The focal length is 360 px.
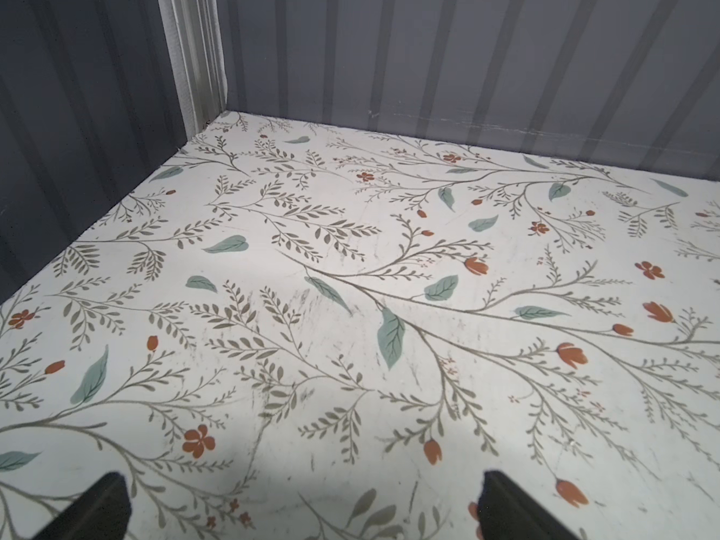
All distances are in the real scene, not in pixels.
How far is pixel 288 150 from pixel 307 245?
145 millimetres

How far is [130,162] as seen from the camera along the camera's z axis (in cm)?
32.4

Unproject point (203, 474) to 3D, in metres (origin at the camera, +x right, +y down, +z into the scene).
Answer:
(-0.069, 0.084, 0.147)

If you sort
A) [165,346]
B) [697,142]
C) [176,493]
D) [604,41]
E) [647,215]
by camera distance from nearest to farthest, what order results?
[176,493], [165,346], [647,215], [604,41], [697,142]

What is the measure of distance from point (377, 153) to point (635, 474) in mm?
293

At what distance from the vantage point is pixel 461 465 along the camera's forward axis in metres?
0.17

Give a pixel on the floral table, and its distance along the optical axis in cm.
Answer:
(343, 386), 18.7 cm

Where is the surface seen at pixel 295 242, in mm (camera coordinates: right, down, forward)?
(-49, -18, 262)

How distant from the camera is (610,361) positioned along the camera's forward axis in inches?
8.77

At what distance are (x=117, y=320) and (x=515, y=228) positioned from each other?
0.942 feet

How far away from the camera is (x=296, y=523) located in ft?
0.46

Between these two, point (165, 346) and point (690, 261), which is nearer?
point (165, 346)

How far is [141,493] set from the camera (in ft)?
0.45

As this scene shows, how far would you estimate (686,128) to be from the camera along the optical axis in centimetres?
40.0

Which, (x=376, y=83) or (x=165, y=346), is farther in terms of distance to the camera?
(x=376, y=83)

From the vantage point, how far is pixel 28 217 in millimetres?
239

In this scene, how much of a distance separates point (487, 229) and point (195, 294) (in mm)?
218

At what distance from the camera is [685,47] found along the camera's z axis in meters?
0.37
